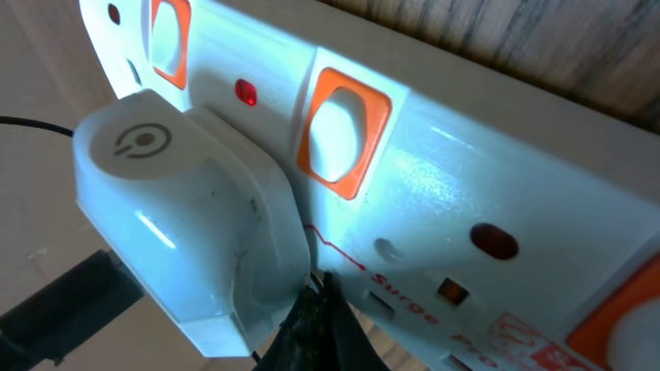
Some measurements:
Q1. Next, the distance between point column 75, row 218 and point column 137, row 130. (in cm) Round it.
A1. approx 48 cm

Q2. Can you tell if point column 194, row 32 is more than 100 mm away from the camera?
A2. no

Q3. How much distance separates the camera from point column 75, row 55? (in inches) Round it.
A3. Somewhere near 9 in.

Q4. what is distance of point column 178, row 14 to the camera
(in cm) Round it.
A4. It's 8 cm away.

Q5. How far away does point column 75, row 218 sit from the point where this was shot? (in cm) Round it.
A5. 43 cm from the camera.

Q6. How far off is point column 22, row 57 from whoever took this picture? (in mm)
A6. That's 297 mm.

